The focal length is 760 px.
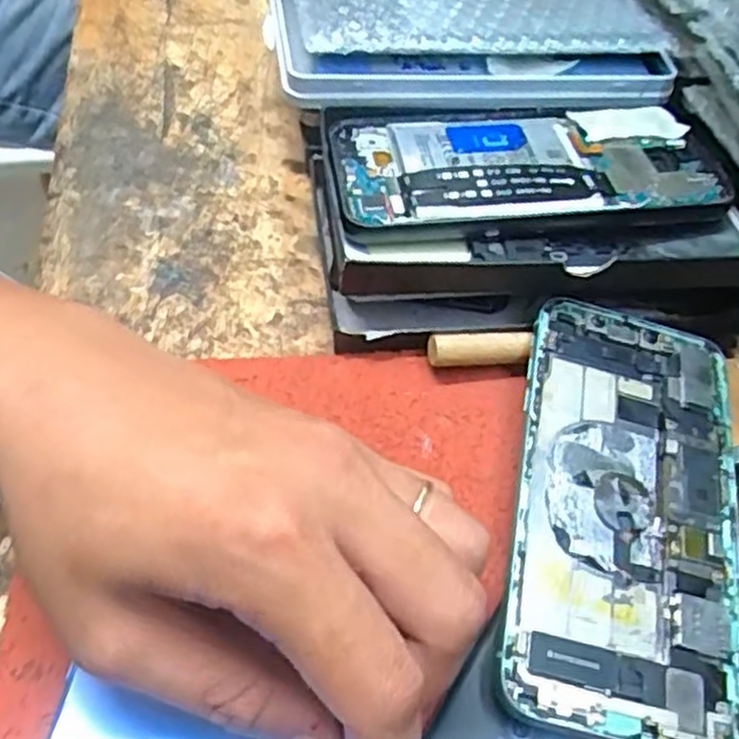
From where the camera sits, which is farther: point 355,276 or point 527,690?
point 355,276

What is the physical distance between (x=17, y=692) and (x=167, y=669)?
0.187 feet

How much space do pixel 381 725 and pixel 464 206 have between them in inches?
7.41

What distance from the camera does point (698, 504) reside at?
24.8cm

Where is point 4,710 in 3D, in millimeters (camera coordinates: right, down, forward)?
(-99, 92, 210)

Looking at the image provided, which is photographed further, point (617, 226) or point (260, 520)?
point (617, 226)

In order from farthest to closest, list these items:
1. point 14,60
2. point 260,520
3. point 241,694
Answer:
point 14,60
point 241,694
point 260,520

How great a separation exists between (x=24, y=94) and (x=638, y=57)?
589 mm

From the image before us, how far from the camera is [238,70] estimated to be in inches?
15.14

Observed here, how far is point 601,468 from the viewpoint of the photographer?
25.5 cm

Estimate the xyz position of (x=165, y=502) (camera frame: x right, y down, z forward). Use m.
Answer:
(-0.046, 0.030, 0.175)

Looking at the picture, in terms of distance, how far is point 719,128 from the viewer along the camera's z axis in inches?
12.64

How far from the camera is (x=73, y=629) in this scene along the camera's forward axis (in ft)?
0.606

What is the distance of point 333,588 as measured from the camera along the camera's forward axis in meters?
0.169

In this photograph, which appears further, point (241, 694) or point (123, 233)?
point (123, 233)

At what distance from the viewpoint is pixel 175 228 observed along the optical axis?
0.321m

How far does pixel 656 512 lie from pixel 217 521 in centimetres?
15.0

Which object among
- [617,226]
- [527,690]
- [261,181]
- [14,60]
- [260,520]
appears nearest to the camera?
[260,520]

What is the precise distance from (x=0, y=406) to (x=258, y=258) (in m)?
0.141

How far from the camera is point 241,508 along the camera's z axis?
170mm

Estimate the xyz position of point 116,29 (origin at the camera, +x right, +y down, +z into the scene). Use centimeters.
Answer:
(-12.9, -17.4, 39.2)

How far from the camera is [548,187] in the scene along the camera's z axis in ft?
0.973

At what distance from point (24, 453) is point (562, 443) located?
0.540ft
